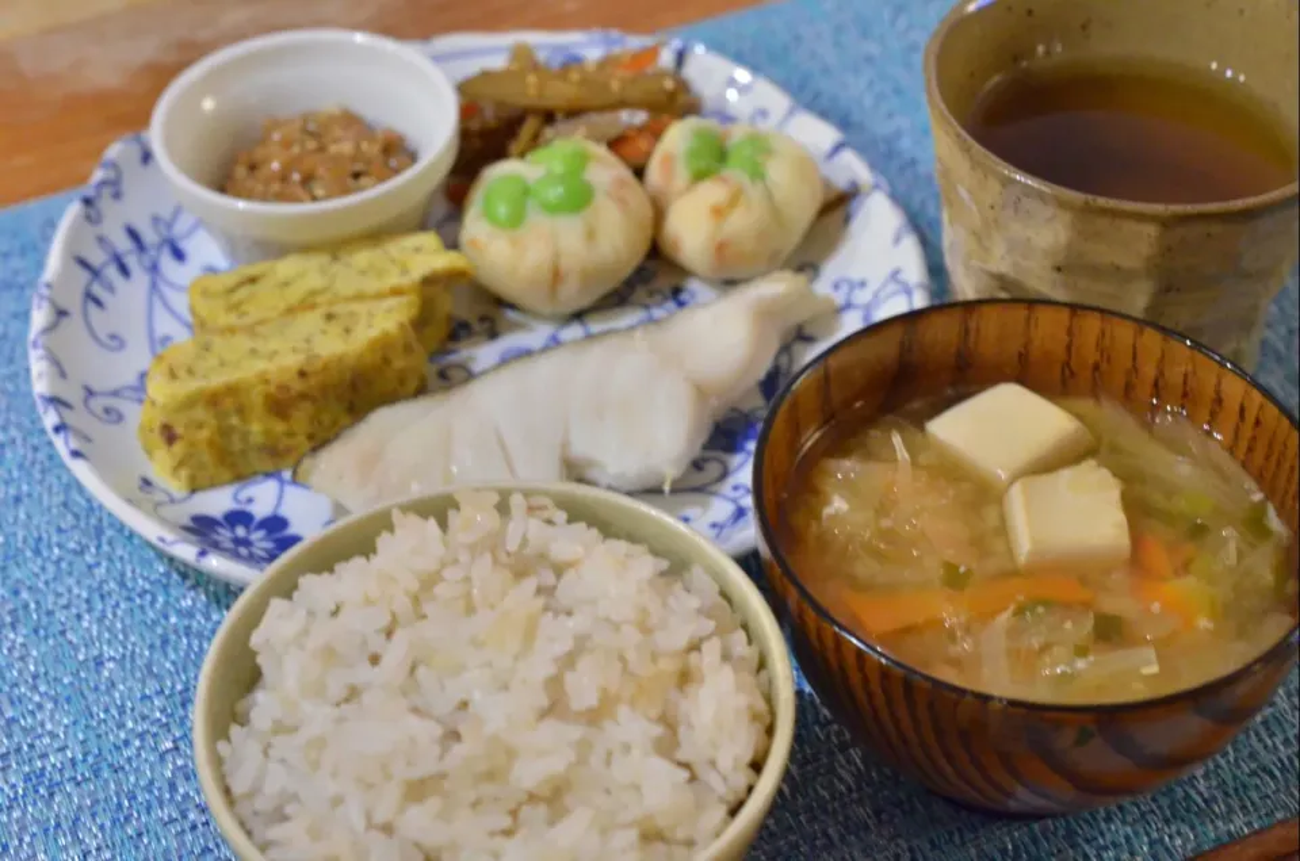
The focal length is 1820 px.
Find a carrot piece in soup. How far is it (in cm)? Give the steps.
Pixel: (959, 601)
Endpoints: (851, 615), (1086, 588)
Apparent size = √((1086 − 851)² + (615 − 588)²) = 237 px
Actual size ≈ 4.5 cm
Distance from the camera = focal length × actual size ÷ apparent size = 1820 × 4.5 ÷ 237 = 34.6 cm
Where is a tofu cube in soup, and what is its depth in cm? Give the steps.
Pixel: (1010, 433)
Endpoints: (925, 428), (1093, 440)
Apparent size = √((1093 − 925)² + (440 − 428)²) = 168 px
Actual size ≈ 3.4 cm
Distance from the camera = focal length × actual size ÷ apparent size = 1820 × 3.4 ÷ 168 = 36.8 cm
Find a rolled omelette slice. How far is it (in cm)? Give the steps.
Pixel: (276, 390)
Endpoints: (141, 442), (415, 333)
Apparent size = √((415 − 141)² + (442 − 333)²) = 295 px
Actual size ≈ 6.9 cm
Distance from the camera = focal length × actual size ÷ apparent size = 1820 × 6.9 ÷ 295 = 42.6 cm
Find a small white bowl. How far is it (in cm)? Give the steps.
Pixel: (295, 90)
Endpoints: (155, 152), (458, 114)
Apparent size = √((458 − 155)² + (152 − 114)²) = 305 px
Actual size ≈ 8.3 cm
Distance from the camera = focal length × actual size ÷ apparent size = 1820 × 8.3 ÷ 305 = 49.5 cm
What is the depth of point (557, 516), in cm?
36.6
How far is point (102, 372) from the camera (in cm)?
44.7
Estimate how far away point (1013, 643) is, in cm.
34.0
